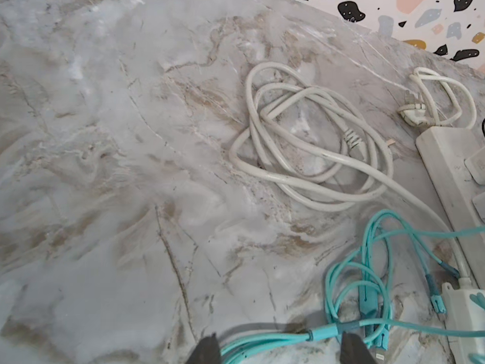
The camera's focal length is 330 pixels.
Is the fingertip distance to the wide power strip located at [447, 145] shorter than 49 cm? Yes
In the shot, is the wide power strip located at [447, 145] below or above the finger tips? Above
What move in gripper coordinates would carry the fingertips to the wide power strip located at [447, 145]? Right: 18.9 cm / down: 6.5 cm / forward: 28.4 cm
